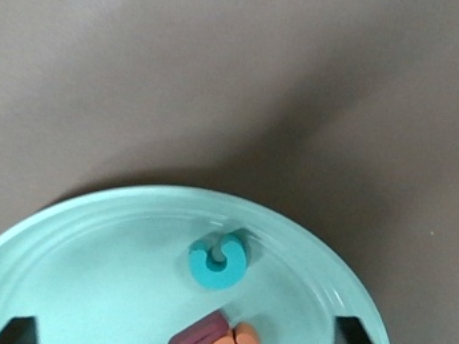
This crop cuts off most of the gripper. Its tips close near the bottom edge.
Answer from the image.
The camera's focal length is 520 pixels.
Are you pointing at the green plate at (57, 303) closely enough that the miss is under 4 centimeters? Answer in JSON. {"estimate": false}
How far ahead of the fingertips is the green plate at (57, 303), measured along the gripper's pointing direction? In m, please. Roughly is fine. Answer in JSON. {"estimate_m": 0.06}
